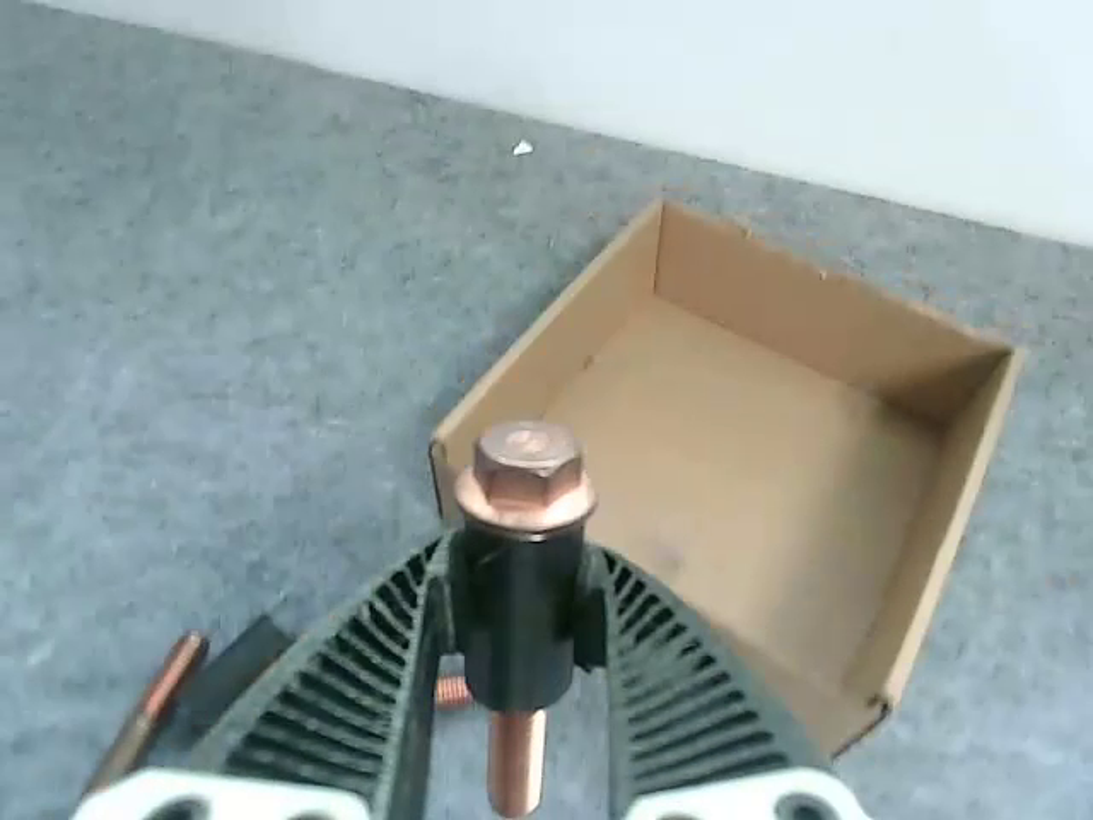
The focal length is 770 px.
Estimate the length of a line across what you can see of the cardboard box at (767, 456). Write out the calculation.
Physical size ~ 15.1 cm
Edges: (540, 318), (949, 567)
Apparent size = sqrt((949 - 540)**2 + (567 - 318)**2) = 479 px
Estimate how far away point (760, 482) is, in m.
0.295
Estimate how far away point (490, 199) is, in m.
0.400
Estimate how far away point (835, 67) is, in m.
0.373
